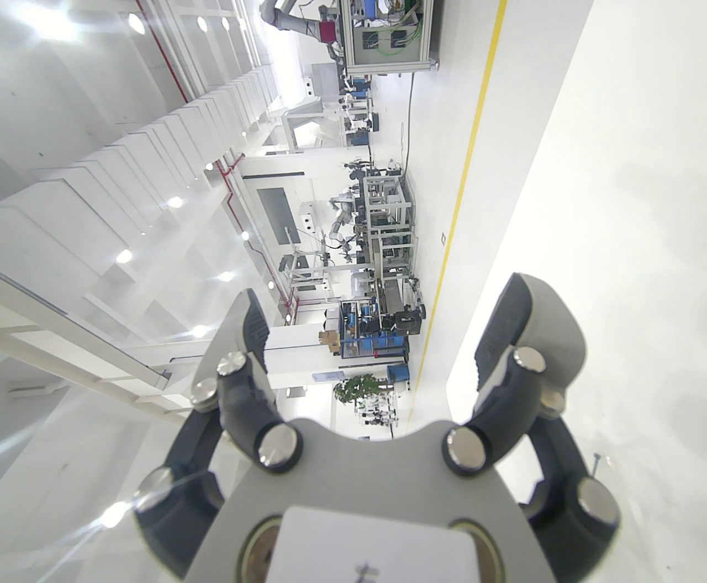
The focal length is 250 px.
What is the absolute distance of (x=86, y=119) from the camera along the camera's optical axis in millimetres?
6159

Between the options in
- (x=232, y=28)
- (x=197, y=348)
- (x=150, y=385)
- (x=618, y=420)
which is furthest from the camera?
(x=232, y=28)

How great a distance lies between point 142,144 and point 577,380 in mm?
9619

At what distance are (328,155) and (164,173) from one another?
495.1 cm

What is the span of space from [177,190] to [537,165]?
981.9 centimetres

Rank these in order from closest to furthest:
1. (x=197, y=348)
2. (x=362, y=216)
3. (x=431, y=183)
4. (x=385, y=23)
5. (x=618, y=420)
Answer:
(x=618, y=420) → (x=385, y=23) → (x=431, y=183) → (x=362, y=216) → (x=197, y=348)

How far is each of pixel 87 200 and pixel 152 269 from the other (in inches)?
78.36

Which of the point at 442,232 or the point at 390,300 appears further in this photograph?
the point at 390,300

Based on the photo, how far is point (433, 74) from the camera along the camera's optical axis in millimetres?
2814

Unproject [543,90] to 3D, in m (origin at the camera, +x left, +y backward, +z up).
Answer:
(-0.847, -1.233, 0.915)

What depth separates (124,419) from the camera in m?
5.453

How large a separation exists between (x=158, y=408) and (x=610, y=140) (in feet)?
29.486

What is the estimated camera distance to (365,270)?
5.267m

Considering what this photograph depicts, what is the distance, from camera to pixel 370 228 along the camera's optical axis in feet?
14.212

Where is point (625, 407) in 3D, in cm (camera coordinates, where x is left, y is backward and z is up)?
(-23.9, -23.4, -12.8)

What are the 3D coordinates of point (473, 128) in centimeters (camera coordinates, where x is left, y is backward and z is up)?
(-80.2, -200.1, 118.3)

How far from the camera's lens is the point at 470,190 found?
215.2cm

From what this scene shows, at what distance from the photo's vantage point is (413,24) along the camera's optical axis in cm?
225.0

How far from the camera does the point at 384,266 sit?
493.1 cm

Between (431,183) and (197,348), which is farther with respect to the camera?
(197,348)

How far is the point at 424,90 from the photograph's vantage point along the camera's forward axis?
3.200 meters

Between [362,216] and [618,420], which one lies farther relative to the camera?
[362,216]

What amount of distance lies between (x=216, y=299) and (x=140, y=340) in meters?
2.257
